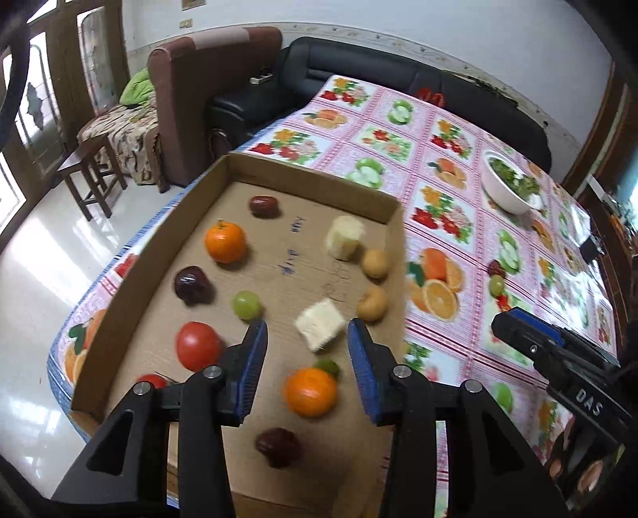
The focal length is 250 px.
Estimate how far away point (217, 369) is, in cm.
7.6
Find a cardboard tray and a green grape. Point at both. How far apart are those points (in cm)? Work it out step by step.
Cardboard tray: at (134, 342), depth ≈ 15.9 cm
Green grape: at (247, 306), depth ≈ 17.3 cm
Difference across the image ≈ 10.5 cm
Depth difference = 17.3 - 15.9 = 1.4 cm
Distance = √(difference across the image² + depth difference²) = √(10.5² + 1.4²) = 10.6 cm
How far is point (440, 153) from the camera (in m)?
0.391
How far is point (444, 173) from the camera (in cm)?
35.8
